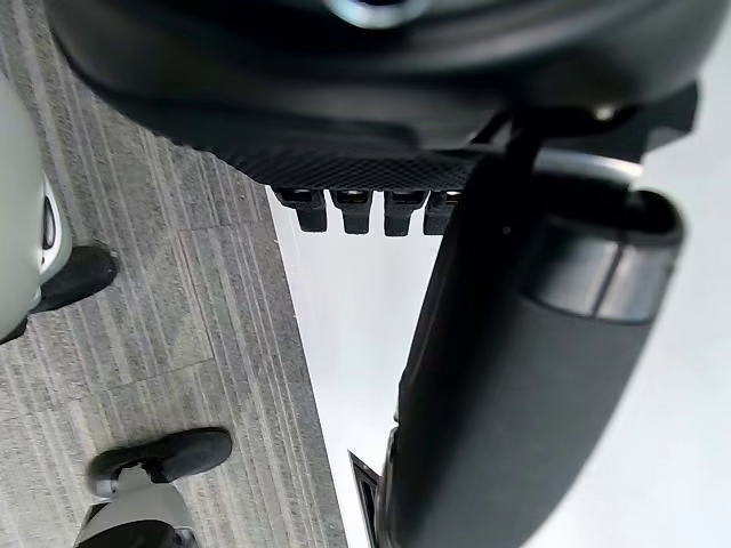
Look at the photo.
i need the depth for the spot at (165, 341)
Somewhere near 523 mm.
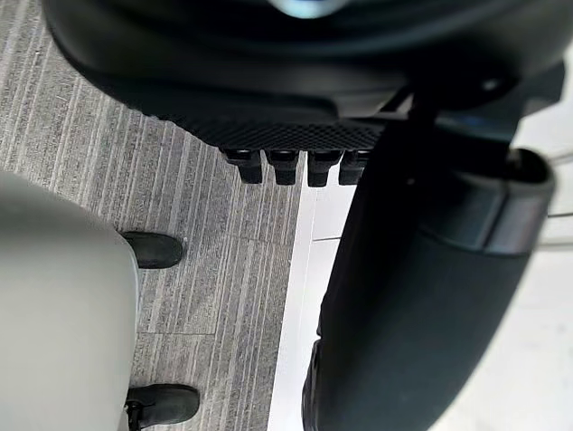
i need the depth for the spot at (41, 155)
Somewhere near 495 mm.
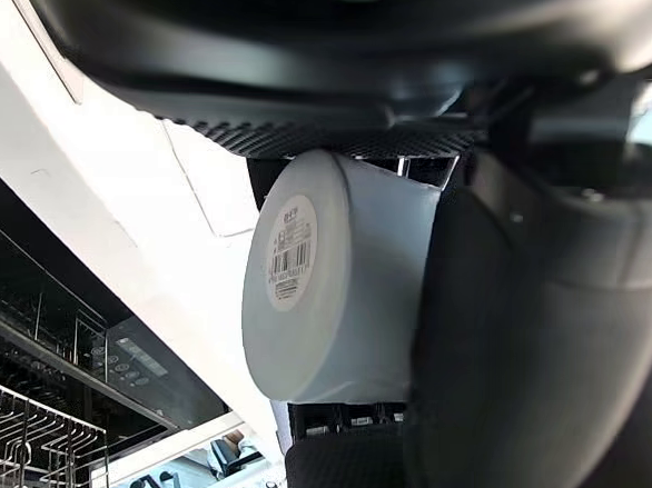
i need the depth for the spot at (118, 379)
Somewhere near 435 mm.
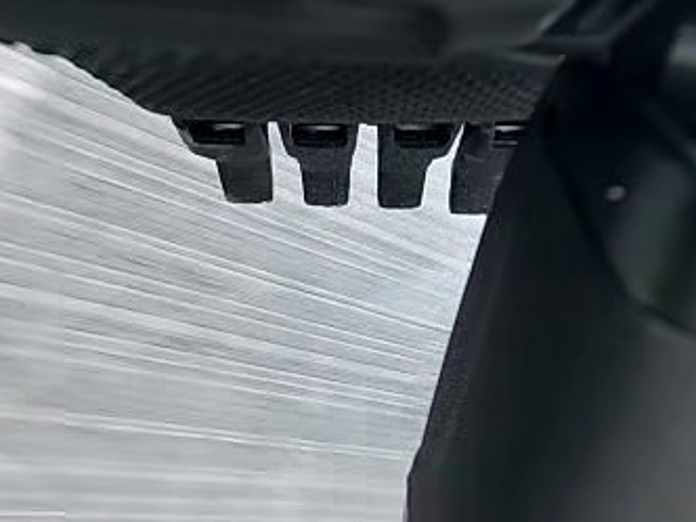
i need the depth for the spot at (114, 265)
Somewhere near 662 mm.
